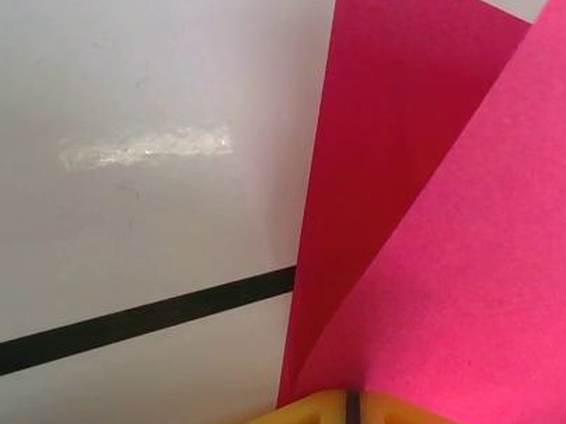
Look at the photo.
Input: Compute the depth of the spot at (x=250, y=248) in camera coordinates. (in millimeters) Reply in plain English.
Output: The camera is separated from the spot at (x=250, y=248) by 82 mm.
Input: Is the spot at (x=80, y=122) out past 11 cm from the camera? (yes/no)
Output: no
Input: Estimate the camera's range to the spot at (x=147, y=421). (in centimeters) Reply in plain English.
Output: The z-distance from the camera to the spot at (x=147, y=421) is 7.8 cm.
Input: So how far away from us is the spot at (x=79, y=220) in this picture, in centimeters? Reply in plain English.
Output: Looking through the camera, the spot at (x=79, y=220) is about 7.0 cm away.
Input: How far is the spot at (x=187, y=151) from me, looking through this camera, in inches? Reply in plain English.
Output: The camera is separated from the spot at (x=187, y=151) by 3.0 in.
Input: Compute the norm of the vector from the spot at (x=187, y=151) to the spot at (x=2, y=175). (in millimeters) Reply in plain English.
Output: The 3D distance between the spot at (x=187, y=151) and the spot at (x=2, y=175) comes to 21 mm.
